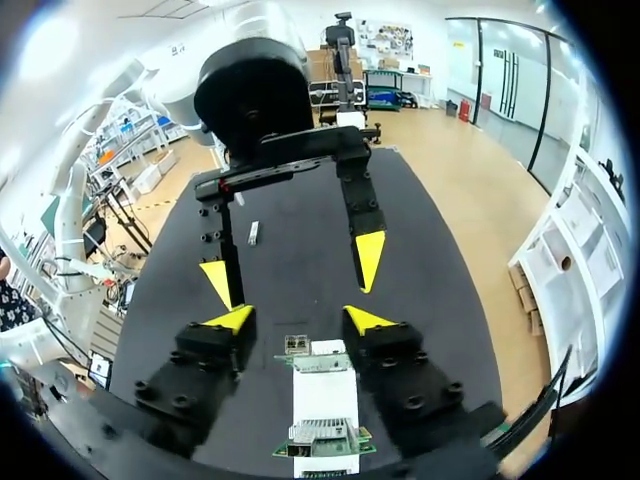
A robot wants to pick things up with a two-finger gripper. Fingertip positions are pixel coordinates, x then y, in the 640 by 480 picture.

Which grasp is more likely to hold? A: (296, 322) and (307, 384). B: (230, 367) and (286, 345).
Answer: A

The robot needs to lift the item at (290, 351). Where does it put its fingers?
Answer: [[297, 332], [306, 374]]

